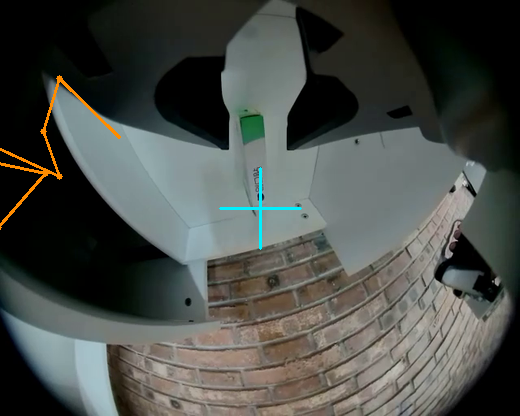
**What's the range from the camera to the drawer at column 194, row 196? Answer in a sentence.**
The range from the camera to the drawer at column 194, row 196 is 20.7 cm.

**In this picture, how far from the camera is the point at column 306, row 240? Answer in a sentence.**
Measured from the camera, the point at column 306, row 240 is 37.5 cm away.

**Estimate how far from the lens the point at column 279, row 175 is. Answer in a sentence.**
The range from the camera to the point at column 279, row 175 is 22.1 cm.

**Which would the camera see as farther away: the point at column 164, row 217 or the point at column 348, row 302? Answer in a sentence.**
Between the point at column 348, row 302 and the point at column 164, row 217, the one that lies farther from the camera is the point at column 348, row 302.

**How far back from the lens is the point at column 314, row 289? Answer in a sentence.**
The range from the camera to the point at column 314, row 289 is 27.5 cm.

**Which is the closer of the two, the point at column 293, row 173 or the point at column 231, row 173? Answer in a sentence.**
In the comparison between the point at column 293, row 173 and the point at column 231, row 173, the closer to the camera is the point at column 231, row 173.

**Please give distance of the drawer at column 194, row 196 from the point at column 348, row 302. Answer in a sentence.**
The segment joining the drawer at column 194, row 196 and the point at column 348, row 302 has a length of 43.9 cm.

